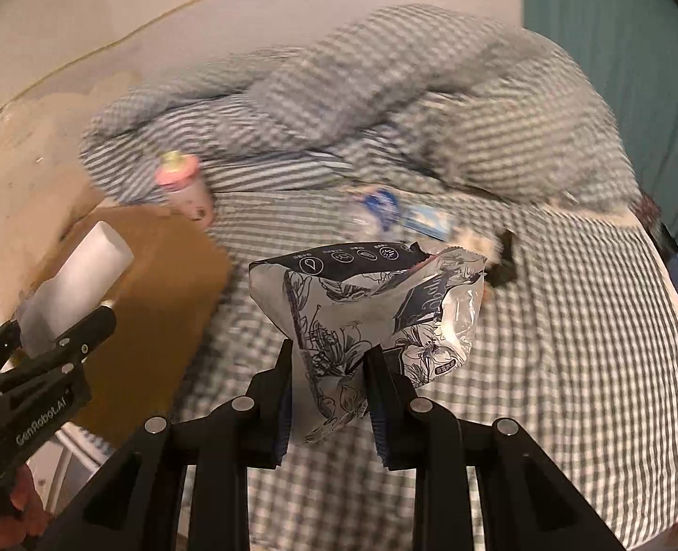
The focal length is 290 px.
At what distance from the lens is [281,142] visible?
46.6 cm

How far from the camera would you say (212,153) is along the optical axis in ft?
1.638

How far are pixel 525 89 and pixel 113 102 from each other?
2.720ft

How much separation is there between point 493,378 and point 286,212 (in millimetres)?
409

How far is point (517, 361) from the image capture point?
0.919ft

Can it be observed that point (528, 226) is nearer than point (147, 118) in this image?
Yes

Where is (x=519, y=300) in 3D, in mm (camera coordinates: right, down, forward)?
(236, 33, 329)

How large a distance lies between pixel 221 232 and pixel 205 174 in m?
0.149

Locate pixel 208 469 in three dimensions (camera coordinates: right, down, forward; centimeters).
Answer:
(-2.8, 4.2, 4.8)

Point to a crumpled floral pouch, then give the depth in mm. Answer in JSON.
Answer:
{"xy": [370, 302], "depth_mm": 115}

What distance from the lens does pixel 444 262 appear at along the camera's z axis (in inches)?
4.86

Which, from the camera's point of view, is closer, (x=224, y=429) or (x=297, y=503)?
(x=224, y=429)

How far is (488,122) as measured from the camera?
0.359 meters

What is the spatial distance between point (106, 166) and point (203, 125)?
0.879 ft

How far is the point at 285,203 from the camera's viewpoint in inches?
20.14

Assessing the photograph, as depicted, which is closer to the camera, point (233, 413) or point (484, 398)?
point (233, 413)

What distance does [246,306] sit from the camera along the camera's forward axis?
0.371 m

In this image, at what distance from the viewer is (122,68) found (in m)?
0.985
